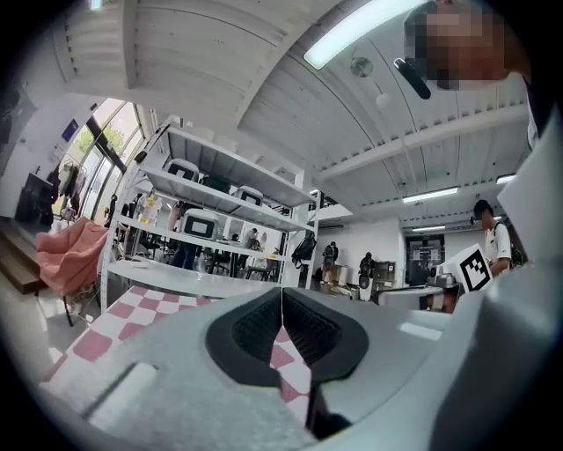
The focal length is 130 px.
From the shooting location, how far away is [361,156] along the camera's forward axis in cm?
211.1

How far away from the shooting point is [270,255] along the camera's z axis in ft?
4.325

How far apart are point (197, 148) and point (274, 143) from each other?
1.532 m

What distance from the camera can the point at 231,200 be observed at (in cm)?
115.4

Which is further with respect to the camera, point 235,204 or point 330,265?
point 330,265

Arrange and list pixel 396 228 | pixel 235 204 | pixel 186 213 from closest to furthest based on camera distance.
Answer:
1. pixel 186 213
2. pixel 235 204
3. pixel 396 228

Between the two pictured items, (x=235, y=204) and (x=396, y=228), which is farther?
(x=396, y=228)

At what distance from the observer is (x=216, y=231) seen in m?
1.145

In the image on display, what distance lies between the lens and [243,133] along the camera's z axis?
74.71 inches

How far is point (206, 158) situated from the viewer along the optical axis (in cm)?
128.2

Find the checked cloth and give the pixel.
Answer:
(132, 308)

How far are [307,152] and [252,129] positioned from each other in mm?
1125

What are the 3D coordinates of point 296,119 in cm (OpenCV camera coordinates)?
(23.9, -162.8, 176.3)

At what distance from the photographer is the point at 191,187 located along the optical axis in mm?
958

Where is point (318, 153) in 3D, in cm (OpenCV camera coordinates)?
(72.2, -138.5, 241.7)

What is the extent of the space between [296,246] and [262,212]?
3.463 ft

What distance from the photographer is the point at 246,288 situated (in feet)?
4.297

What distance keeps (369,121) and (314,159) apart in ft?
4.245
